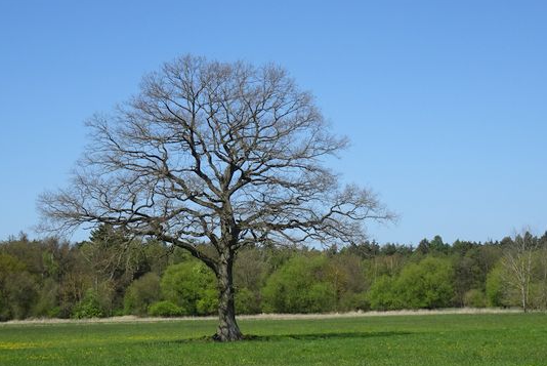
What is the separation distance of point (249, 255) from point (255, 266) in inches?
61.9

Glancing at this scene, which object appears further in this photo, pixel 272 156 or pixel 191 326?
pixel 191 326

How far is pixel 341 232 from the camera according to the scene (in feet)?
121

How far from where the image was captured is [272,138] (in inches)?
1483

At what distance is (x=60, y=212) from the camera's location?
117ft

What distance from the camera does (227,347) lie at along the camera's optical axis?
110 feet

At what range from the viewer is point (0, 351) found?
37601mm

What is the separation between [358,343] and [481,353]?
328 inches

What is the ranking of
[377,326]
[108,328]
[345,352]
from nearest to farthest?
[345,352] < [377,326] < [108,328]

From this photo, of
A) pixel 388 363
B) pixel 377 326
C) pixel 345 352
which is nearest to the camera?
pixel 388 363

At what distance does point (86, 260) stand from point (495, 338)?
19345mm

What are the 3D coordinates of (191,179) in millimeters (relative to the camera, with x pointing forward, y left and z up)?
(37436, 4025, 148)

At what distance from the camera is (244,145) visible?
3751 centimetres

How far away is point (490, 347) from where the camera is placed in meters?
30.2

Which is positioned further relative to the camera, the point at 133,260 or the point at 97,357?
the point at 133,260

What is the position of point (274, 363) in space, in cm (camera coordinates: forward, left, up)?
(2491, -2, -588)

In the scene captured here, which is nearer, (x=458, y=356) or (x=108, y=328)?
(x=458, y=356)

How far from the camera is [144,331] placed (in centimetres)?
5935

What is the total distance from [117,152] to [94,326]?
4309cm

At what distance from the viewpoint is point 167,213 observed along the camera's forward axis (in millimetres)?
36476

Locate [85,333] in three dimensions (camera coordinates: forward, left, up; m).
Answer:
(58.98, 14.55, -11.65)

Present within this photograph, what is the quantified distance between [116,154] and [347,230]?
1186cm

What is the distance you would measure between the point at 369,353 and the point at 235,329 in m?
11.7
